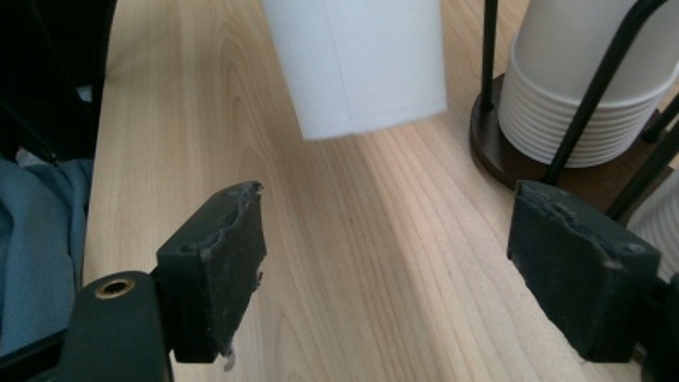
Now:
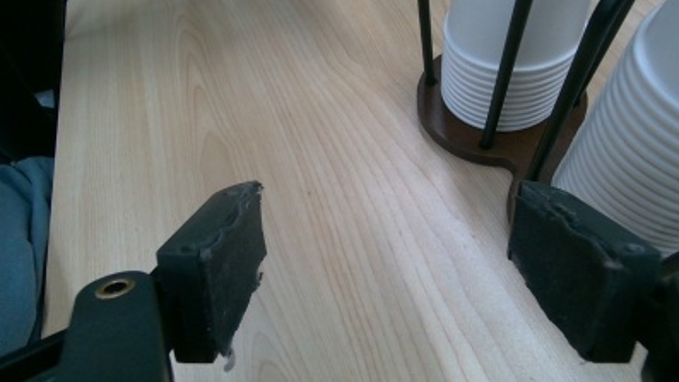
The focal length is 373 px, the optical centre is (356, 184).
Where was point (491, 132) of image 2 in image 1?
[558, 169]
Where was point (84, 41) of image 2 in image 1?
[128, 46]
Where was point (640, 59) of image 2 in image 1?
out of view
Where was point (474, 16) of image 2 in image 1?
[551, 44]
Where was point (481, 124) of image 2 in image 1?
[547, 159]
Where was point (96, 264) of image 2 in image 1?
hidden
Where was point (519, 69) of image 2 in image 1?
[602, 104]
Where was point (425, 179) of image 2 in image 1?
[477, 214]
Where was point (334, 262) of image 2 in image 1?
[376, 301]
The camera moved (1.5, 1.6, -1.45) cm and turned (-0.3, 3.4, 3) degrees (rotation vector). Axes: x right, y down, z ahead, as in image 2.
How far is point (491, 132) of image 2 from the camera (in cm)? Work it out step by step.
Same point in image 1: (558, 169)
Lens distortion: small
Corrected for the turn = (558, 169) rotated by (0.3, -3.4, -3) degrees = (529, 158)
Disparity in x = 529 - 491 = 38 px
Pixels from centre = 529 - 356 = 173 px
Depth = (focal length × move right - pixels from centre × move ahead) / disparity = (373 × 1.5 - 173 × (-1.45)) / 38 = (559.5 - (-250.85)) / 38 = 810.35 / 38 = 21.3 cm
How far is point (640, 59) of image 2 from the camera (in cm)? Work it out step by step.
Same point in image 1: out of view, so can't triangulate
Depth by eye ≈ 12.3 cm
